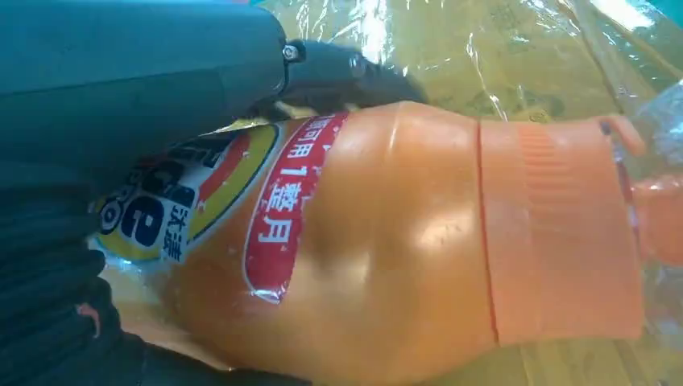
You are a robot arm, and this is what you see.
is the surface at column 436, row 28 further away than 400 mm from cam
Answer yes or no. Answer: no
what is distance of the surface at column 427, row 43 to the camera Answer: approximately 22.4 cm
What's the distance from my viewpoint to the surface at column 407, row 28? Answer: approximately 24.4 cm
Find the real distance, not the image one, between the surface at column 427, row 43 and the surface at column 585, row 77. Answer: approximately 9.9 cm
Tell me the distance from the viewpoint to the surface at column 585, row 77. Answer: approximately 15.9 cm
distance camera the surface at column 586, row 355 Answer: approximately 9.9 cm
